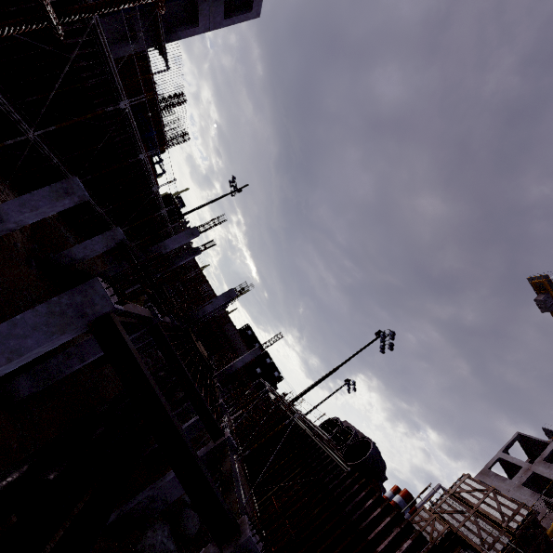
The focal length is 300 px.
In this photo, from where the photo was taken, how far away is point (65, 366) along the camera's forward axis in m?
9.02

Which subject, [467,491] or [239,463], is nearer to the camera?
[467,491]

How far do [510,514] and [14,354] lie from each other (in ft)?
40.2

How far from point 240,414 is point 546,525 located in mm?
30179

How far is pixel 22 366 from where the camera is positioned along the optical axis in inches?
383

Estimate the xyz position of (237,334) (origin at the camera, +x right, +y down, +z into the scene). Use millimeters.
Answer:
(-6702, 10088, 51484)

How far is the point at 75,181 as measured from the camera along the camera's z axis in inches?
396

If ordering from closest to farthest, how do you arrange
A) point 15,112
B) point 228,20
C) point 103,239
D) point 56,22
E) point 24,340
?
point 56,22, point 24,340, point 15,112, point 103,239, point 228,20

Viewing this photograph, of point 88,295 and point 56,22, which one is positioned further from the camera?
point 88,295

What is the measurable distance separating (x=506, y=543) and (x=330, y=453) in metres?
7.16

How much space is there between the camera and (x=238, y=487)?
7.07 meters

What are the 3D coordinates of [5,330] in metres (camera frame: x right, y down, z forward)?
(-4.19, 0.84, 4.65)

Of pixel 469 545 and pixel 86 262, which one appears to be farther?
pixel 86 262

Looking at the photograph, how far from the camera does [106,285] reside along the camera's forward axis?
534 centimetres

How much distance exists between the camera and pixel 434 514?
29.6ft

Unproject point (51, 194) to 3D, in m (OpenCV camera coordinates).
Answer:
(-7.30, -2.64, 9.82)

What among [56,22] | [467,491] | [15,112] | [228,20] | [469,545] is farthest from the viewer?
[228,20]

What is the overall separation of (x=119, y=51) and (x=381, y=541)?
26.3 metres

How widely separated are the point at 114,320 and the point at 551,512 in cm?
4217

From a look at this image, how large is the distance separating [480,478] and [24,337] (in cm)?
4704

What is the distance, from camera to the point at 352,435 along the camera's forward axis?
14.9 meters

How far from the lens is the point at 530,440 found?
119 feet

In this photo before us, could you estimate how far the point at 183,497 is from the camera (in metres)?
12.2
